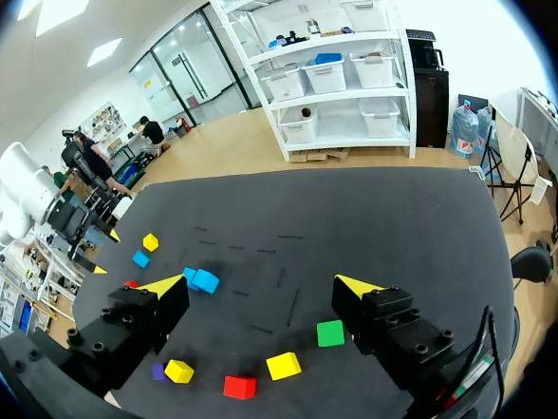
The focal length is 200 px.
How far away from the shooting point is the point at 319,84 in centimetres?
116.5

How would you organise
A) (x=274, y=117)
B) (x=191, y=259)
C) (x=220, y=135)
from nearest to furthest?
(x=191, y=259), (x=274, y=117), (x=220, y=135)

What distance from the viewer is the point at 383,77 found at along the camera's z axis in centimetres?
96.4

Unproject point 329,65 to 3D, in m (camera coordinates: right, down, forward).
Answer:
(0.343, -0.926, 1.019)

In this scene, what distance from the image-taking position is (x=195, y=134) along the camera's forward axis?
3.456 meters

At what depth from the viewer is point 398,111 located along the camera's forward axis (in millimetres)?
1137

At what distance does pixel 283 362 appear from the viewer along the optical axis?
0.605ft

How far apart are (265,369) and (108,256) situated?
0.676 m

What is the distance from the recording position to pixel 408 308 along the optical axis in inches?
2.57

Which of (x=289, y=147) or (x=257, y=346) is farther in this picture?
(x=289, y=147)

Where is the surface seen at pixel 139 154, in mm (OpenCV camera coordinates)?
(-2774, -1113, 3216)

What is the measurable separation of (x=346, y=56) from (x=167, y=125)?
4287 mm

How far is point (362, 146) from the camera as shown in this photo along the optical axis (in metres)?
1.568

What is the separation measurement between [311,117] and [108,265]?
154.2 cm

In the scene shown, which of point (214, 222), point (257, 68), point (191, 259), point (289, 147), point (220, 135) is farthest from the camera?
point (220, 135)

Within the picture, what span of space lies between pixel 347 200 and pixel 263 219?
16.6cm

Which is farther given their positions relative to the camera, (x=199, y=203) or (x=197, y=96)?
(x=197, y=96)

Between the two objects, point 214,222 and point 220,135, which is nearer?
point 214,222

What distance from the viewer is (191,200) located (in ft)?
1.755

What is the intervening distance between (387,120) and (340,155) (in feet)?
1.630

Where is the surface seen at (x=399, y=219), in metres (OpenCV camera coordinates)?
(0.199, 0.017, 0.290)

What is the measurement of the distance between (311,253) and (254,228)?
0.423ft

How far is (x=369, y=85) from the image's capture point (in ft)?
3.457
